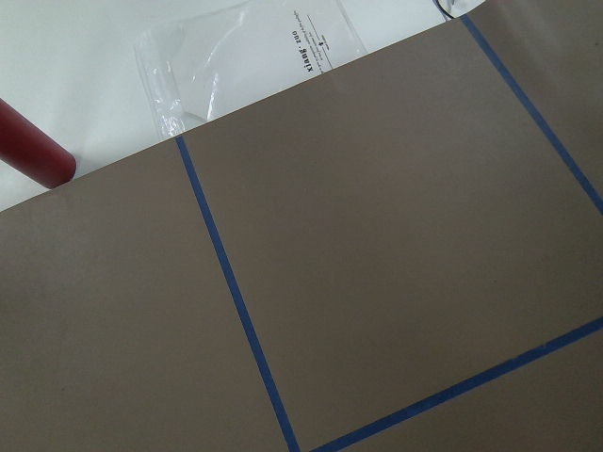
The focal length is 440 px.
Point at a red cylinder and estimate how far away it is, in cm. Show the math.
Pixel: (28, 150)
Edge pixels: (13, 166), (41, 132)
Size in pixels = √((41 - 13)² + (166 - 132)²) = 44 px
Real size ≈ 5.9 cm
Depth = focal length · real size / size in pixels = 440 · 5.9 / 44 = 59.0 cm
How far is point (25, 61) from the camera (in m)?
0.763
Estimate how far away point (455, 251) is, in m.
0.473
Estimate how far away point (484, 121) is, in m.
0.518
